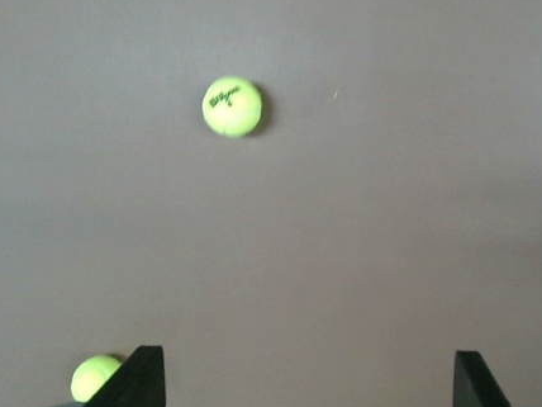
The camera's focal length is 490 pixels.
From the end effector fingertips to the ball near (231, 104) it is 0.442m.
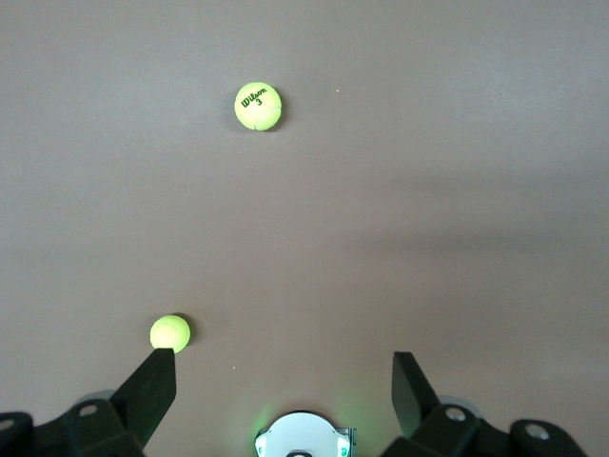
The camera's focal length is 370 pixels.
From the end effector fingertips to the ball near (257, 102) it is 0.440m.
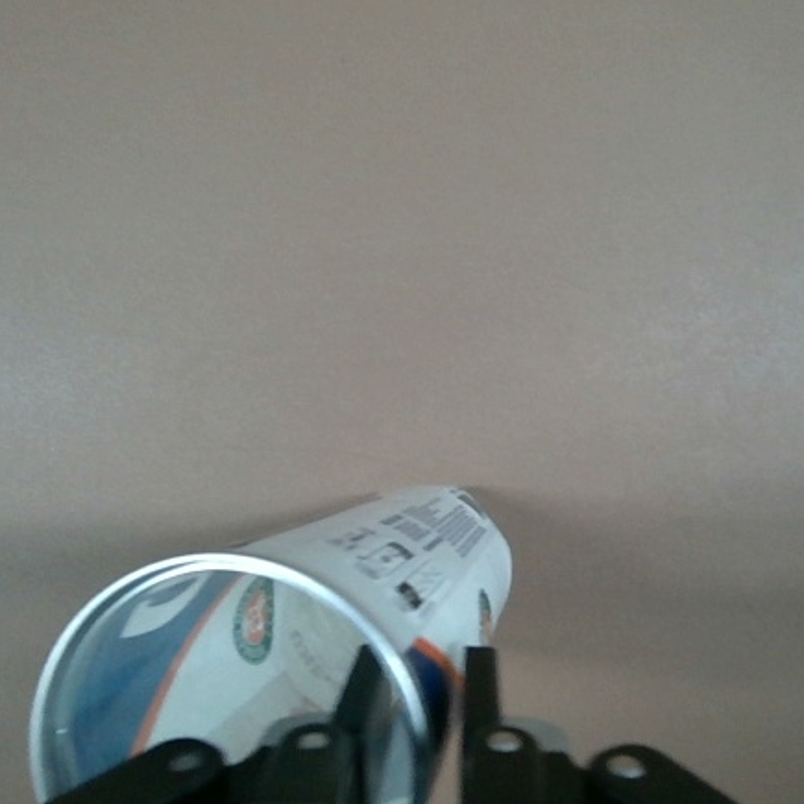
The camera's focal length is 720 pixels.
From the end effector fingertips to the can it is 0.063m.
